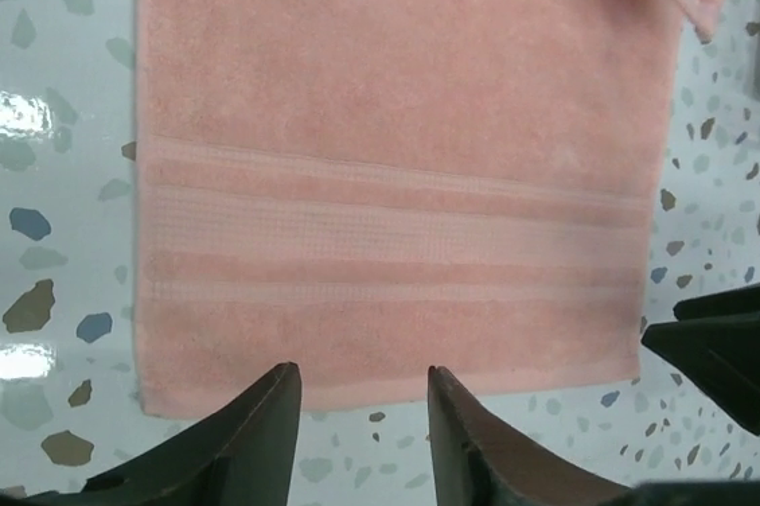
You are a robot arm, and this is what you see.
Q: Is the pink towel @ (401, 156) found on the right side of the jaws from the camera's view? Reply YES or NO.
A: YES.
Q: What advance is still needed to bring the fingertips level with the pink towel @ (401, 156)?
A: 16.8 cm along the approach axis.
